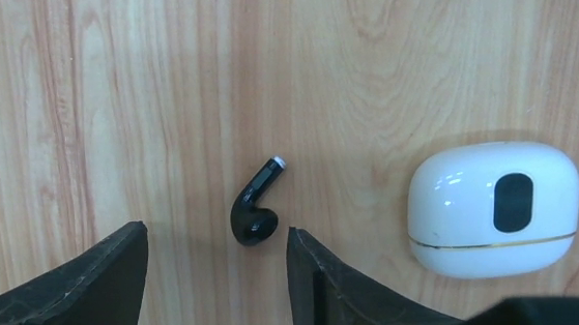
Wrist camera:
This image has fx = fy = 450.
the closed white case at (494,209) aperture needed (centimeters)	5.2
